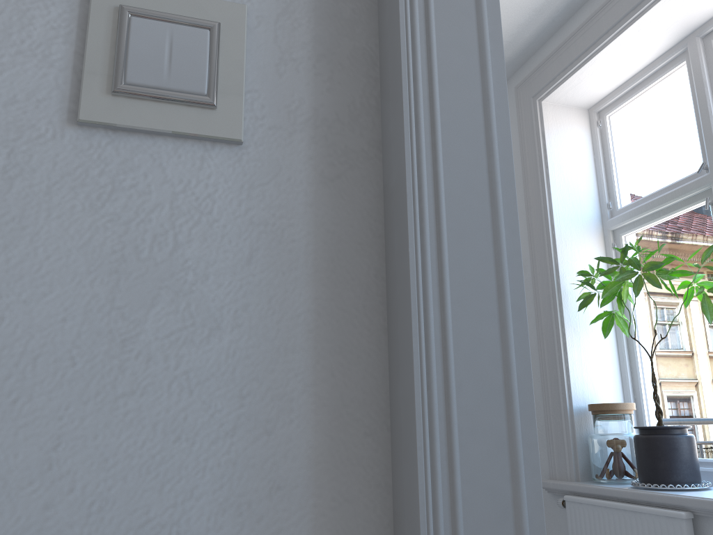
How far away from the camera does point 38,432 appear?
0.41m

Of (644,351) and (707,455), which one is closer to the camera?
(707,455)

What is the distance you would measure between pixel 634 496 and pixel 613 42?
193 centimetres

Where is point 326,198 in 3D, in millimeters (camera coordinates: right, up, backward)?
(-25, 61, -514)

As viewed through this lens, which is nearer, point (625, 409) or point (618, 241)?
point (625, 409)

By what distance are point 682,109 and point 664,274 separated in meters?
0.78

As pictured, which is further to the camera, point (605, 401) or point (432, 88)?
point (605, 401)

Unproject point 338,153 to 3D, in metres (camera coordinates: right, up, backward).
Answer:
(-0.02, 0.10, -0.53)

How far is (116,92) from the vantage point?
47 cm

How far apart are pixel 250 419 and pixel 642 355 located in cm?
288

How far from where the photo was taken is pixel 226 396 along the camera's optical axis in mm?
450

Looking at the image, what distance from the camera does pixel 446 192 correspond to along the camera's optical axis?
19.5 inches

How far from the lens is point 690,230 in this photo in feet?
8.89

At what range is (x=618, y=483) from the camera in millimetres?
2645

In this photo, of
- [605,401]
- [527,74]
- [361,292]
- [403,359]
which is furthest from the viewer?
[527,74]

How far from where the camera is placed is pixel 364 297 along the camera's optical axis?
1.65 ft

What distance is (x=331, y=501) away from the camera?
455 millimetres

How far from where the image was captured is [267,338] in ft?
1.54

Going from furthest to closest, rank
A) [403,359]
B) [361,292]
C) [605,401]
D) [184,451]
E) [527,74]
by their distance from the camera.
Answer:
1. [527,74]
2. [605,401]
3. [361,292]
4. [403,359]
5. [184,451]

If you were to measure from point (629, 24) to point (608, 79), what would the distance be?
416mm

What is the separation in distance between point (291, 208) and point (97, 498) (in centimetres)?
25

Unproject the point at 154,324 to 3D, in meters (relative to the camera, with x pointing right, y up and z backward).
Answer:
(-0.15, -0.04, -0.45)

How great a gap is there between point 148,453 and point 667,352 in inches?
112
